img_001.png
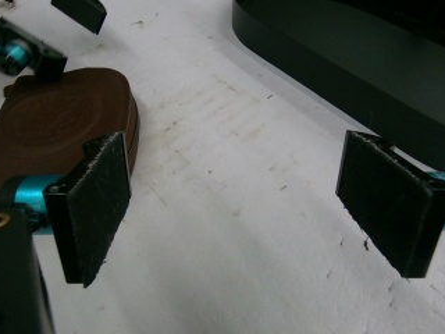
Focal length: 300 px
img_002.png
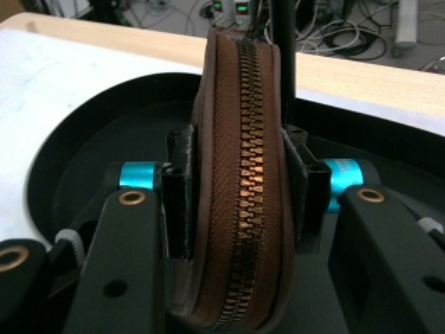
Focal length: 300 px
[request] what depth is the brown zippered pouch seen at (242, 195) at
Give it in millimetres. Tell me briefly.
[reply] Close to 86 mm.
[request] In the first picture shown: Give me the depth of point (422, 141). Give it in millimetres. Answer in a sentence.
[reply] That's 184 mm.
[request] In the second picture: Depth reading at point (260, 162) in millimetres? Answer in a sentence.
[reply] Its depth is about 90 mm.
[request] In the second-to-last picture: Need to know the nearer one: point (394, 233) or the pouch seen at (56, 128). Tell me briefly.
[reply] point (394, 233)
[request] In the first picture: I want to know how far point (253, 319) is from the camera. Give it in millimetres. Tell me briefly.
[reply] Maybe 135 mm.
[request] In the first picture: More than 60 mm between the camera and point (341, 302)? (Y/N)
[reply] Y.
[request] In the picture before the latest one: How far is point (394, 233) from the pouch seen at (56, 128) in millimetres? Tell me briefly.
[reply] About 170 mm.
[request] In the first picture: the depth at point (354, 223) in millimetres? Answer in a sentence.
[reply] It's 164 mm away.
